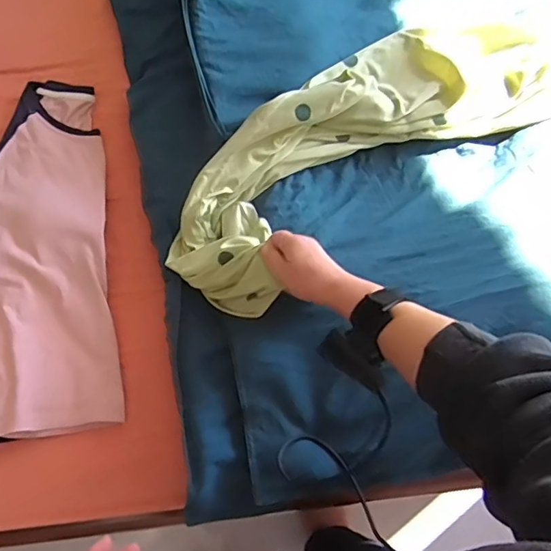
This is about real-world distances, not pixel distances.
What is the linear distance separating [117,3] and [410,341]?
0.759 m

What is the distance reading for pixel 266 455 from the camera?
682mm

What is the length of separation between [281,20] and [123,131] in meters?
0.293

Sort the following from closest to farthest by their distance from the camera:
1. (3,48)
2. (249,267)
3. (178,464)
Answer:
(249,267) < (178,464) < (3,48)

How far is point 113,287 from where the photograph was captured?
756mm

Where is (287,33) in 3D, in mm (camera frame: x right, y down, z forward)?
(16, -347, 770)

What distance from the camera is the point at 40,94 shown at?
0.819 metres

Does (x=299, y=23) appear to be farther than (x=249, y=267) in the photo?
Yes

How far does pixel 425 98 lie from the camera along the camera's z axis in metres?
0.771

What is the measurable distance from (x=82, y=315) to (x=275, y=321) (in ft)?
0.901

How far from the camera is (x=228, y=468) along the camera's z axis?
26.61 inches

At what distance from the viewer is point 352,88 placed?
72.1 cm

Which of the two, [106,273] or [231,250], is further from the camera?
[106,273]

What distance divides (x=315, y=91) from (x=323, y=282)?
0.288 metres

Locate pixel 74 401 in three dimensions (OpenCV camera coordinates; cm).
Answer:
(-27.2, 17.1, 69.7)

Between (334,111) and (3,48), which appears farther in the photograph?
(3,48)

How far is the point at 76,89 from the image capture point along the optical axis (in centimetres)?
83.1

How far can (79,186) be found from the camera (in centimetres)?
76.0

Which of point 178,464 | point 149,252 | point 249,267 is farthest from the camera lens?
point 149,252

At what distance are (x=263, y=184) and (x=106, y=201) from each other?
25.8cm

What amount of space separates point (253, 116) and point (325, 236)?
186mm

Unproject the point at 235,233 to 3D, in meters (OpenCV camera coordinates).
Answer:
(-0.055, -0.056, 0.704)

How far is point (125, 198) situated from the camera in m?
0.811
